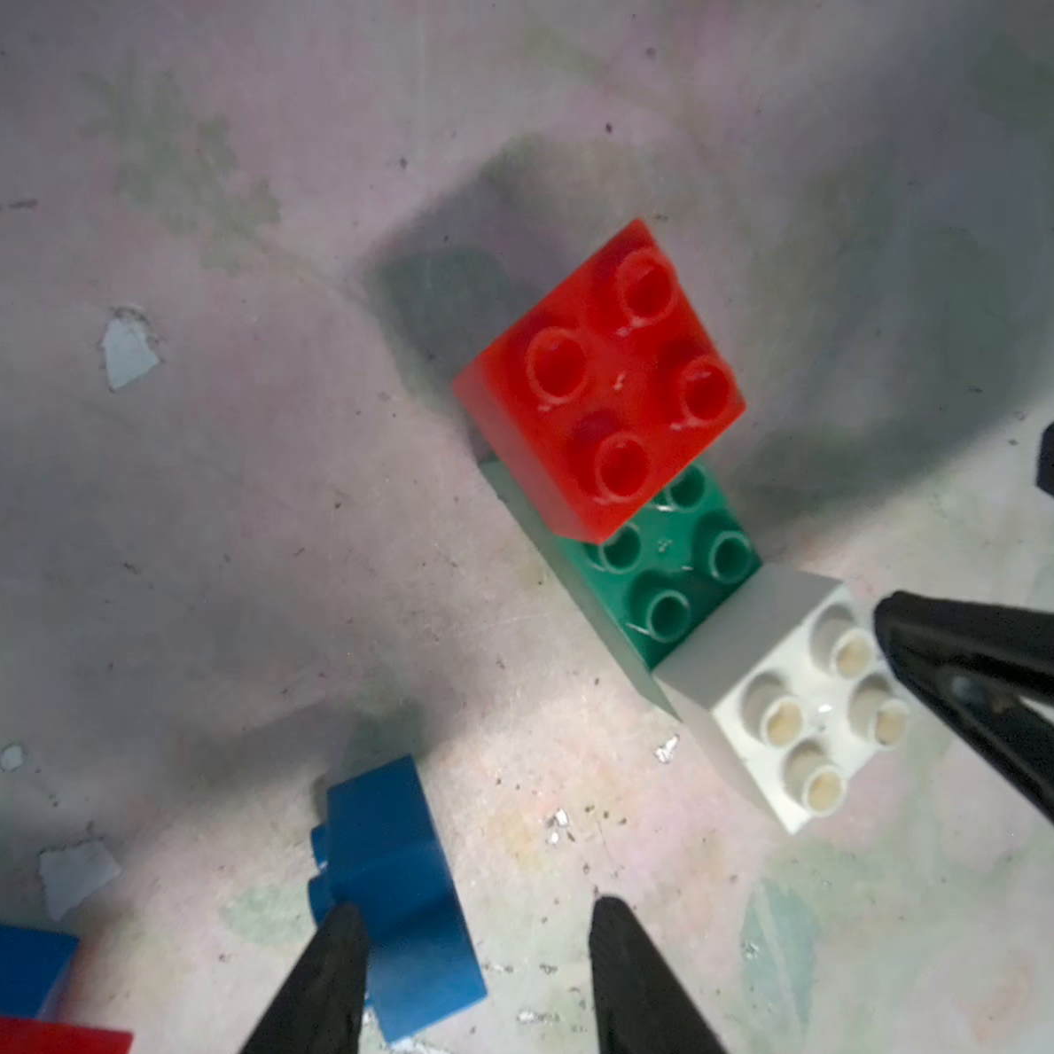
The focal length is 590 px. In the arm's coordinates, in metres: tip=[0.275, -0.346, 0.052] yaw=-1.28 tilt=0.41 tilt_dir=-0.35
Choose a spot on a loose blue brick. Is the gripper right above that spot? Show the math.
Loose blue brick: at (394, 893)
Going straight down, the gripper lands at: (467, 882)
Gap right in the picture: about -0.013 m
Gap up in the picture: about 0.000 m
Picture right, in the arm's axes = (cos(yaw), sin(yaw)) = (cos(-1.28), sin(-1.28)) = (0.287, -0.958)
Picture up, in the arm's axes = (-sin(yaw), cos(yaw)) = (0.958, 0.287)
Move = gap right * picture right + gap up * picture up = -0.013 * (0.287, -0.958) + 0.000 * (0.958, 0.287) = (-0.004, 0.012) m
Target = tip + move = (0.275, -0.346) + (-0.004, 0.012) = (0.271, -0.334) m
Distance to move = sqrt((-0.004)^2 + 0.012^2) = 0.013 m
Lined up (within 0.02 m)? 0.013 < 0.02, so yes
